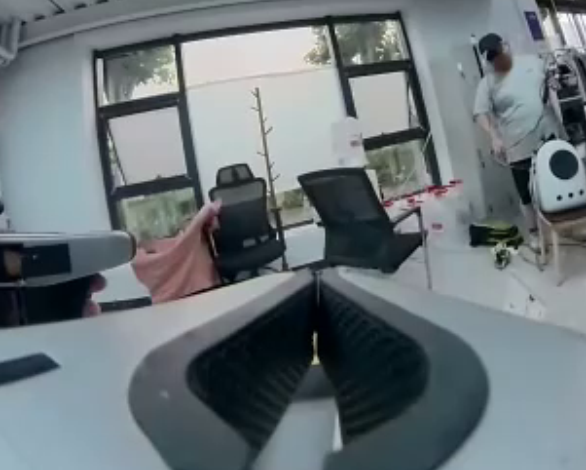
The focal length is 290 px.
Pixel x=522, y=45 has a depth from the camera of 2.70 meters.
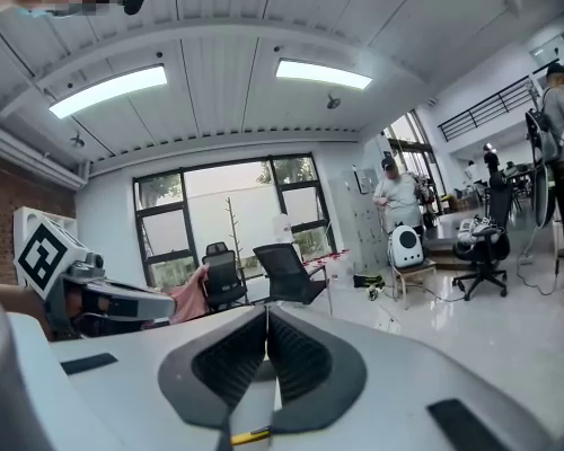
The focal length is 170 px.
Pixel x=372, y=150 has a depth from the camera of 3.87 meters.
